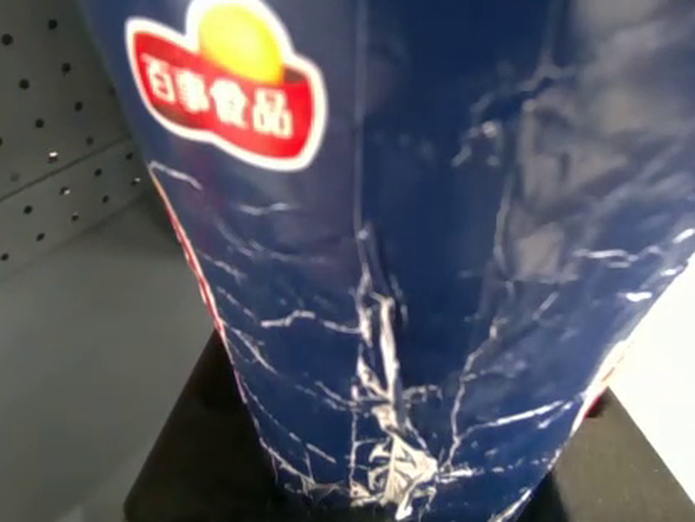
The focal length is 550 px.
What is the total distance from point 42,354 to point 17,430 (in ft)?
0.151

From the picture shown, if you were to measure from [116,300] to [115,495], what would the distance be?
0.124 m

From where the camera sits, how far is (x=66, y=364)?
12.14 inches

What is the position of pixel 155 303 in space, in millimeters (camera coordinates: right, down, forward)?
(-122, 27, 345)

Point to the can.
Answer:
(436, 255)

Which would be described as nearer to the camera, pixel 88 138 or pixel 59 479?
pixel 59 479

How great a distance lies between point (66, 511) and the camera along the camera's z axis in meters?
0.256

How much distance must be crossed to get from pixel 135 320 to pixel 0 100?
0.462 feet

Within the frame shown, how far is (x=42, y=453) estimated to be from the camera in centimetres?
27.4

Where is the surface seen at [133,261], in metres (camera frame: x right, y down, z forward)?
(-0.143, 0.001, 0.363)

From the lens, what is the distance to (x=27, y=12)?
27.0 centimetres

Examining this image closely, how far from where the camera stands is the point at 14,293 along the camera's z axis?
0.331 metres

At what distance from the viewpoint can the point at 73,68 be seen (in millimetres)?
306

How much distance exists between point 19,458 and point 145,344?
0.087 meters

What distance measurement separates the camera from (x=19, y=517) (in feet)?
0.829

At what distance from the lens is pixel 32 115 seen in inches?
11.85

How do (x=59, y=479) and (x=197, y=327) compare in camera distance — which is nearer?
(x=59, y=479)
